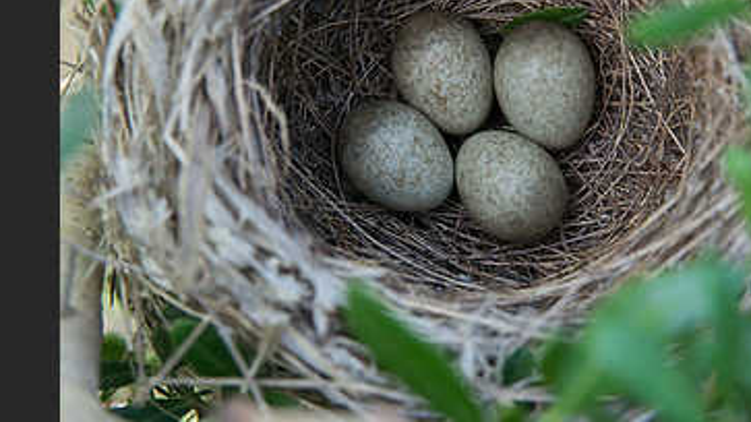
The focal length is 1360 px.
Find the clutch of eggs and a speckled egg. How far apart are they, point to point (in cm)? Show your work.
Clutch of eggs: at (460, 108), depth ≈ 24.6 cm
Speckled egg: at (545, 83), depth ≈ 24.0 cm
Gap across the image ≈ 1.6 cm
Depth gap = 24.6 - 24.0 = 0.6 cm
Total distance = √(gap across the image² + depth gap²) = √(1.6² + 0.6²) = 1.7 cm
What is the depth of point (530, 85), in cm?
24.1
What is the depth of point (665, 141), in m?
0.234
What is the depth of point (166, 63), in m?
0.192
